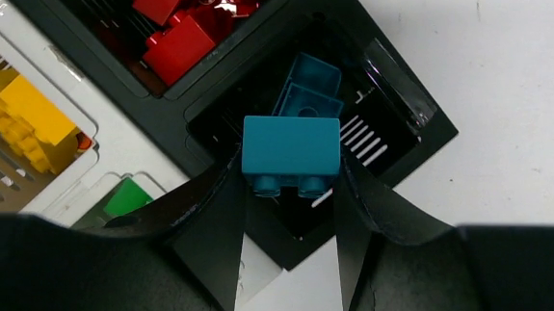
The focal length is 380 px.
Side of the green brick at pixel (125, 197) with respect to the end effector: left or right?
For alignment with the green brick at pixel (125, 197), the direction of travel is left.
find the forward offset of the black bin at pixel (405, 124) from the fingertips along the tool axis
Along the tool axis, the black bin at pixel (405, 124) sits beyond the tool tip by 0.024 m.
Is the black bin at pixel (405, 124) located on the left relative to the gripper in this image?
No.
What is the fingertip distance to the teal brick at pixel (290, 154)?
The gap from the gripper tips to the teal brick at pixel (290, 154) is around 0.022 m.
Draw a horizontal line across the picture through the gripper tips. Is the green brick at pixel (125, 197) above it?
No.
